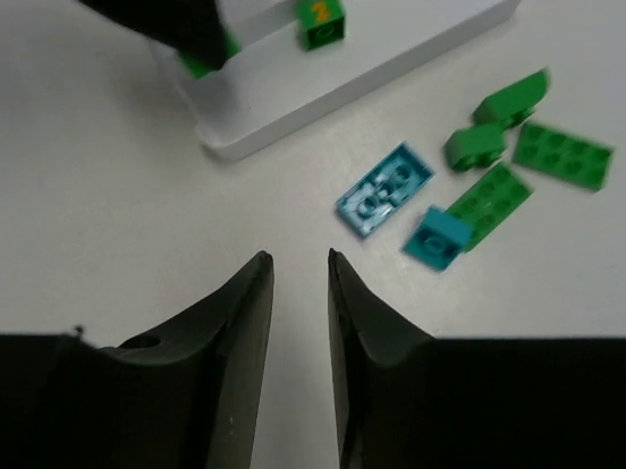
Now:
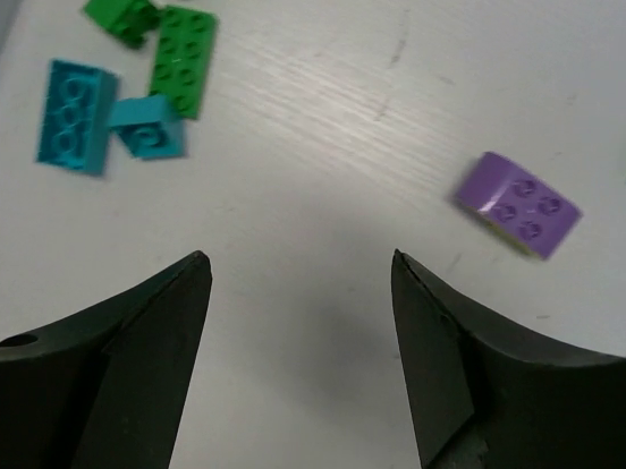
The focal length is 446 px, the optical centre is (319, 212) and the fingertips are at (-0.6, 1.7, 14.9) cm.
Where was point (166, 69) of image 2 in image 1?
[474, 204]
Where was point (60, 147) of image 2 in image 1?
[361, 205]
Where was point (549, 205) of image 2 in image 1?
out of view
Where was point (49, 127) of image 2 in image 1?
[361, 184]
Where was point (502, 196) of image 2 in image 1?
out of view
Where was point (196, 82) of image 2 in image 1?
[490, 227]
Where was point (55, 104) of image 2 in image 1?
[378, 172]
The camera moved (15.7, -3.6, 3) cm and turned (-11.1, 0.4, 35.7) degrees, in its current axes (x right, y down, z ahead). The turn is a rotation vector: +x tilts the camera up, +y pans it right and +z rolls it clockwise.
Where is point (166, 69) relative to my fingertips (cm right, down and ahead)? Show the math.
Match in image 1: (474, 204)
Lens distortion: small
With the camera's turn undone = (474, 204) rotated by (11.1, -0.4, -35.7) degrees = (415, 29)
Shift in x = 415 − 166 = 249 px
Pixels from centre = 415 − 319 = 96 px
Depth = (focal length × move right − pixels from centre × move ahead) / shift = (446 × 15.7 − 96 × 3) / 249 = (7002.2 − 288) / 249 = 6714.2 / 249 = 27.0 cm
Right of the camera = (x − centre x) × depth / focal length = (166 − 319) × 27.0 / 446 = -9.3 cm
Down from the camera = (y − centre y) × depth / focal length = (69 − 212) × 27.0 / 446 = -8.7 cm
Offset = (right, down, depth) − fingertips = (-9.3, -8.7, 27.0) − (-0.6, 1.7, 14.9) = (-8.7, -10.4, 12.1) cm
Between the fingers? no
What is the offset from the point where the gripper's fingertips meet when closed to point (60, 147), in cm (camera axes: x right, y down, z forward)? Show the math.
Match in image 1: (361, 205)
Lens distortion: small
With the camera's turn undone = (361, 205) rotated by (11.1, -0.4, -35.7) degrees = (320, 100)
Shift in x = 320 − 60 = 260 px
Pixels from centre = 320 − 319 = 1 px
Depth = (focal length × move right − pixels from centre × move ahead) / shift = (446 × 15.7 − 1 × 3) / 260 = (7002.2 − 3) / 260 = 6999.2 / 260 = 26.9 cm
Right of the camera ≈ -15.8 cm
Down from the camera ≈ -4.0 cm
Offset = (right, down, depth) − fingertips = (-15.8, -4.0, 26.9) − (-0.6, 1.7, 14.9) = (-15.2, -5.7, 12.0) cm
Between the fingers? no
